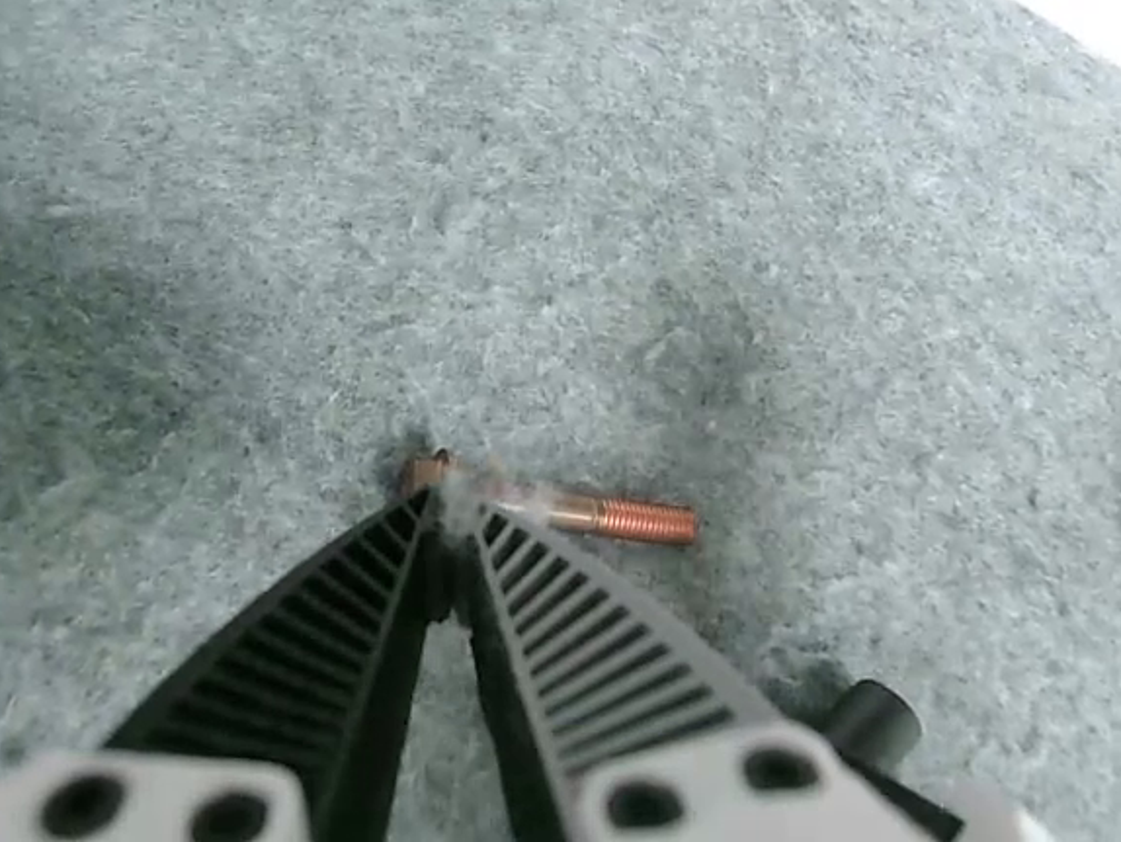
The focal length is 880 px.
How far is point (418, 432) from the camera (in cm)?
20.9
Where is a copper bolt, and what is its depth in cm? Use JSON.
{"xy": [664, 524], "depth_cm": 21.2}
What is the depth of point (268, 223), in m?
0.218
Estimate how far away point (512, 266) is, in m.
0.234
